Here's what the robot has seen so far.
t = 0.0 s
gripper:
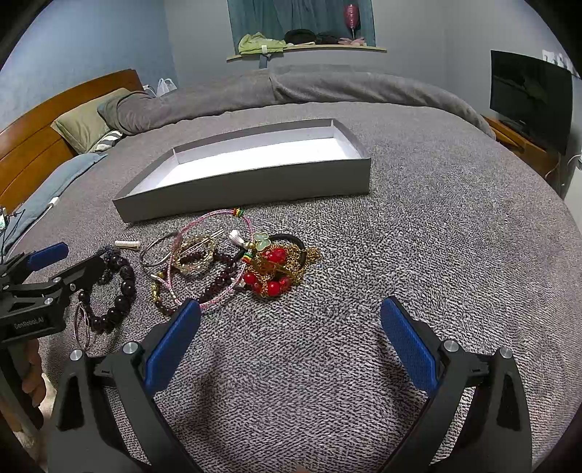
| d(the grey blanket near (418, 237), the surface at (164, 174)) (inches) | 14.5 |
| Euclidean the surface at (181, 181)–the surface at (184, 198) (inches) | 4.9 |
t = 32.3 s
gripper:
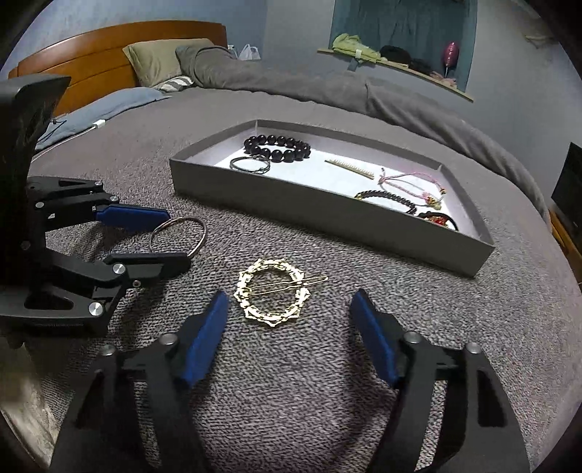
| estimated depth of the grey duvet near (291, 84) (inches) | 28.1 |
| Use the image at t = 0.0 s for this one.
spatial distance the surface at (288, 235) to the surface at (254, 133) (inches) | 9.8 |
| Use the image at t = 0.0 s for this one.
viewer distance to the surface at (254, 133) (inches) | 13.5 |
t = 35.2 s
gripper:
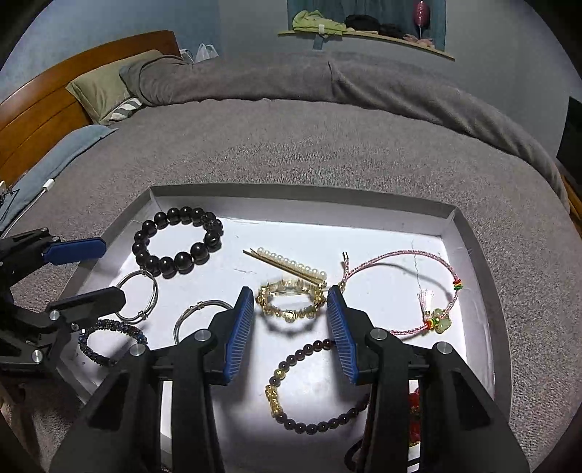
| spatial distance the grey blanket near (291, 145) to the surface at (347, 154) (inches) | 3.2 |
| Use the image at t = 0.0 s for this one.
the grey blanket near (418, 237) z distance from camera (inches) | 6.2 |
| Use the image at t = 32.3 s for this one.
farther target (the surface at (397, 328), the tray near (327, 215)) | tray near (327, 215) |
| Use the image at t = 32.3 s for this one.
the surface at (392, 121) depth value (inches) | 23.2 |
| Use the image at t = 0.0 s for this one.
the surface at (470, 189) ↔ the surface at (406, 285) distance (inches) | 6.4 |
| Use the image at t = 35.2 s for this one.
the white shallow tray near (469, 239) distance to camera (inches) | 4.9 |
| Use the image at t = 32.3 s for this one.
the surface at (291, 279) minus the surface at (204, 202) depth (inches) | -2.1 |
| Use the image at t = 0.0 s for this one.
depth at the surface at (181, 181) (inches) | 12.0 |
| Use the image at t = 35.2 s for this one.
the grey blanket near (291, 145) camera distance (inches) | 12.1 |
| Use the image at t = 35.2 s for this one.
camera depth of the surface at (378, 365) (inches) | 2.5 |
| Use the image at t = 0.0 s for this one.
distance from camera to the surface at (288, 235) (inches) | 6.8 |
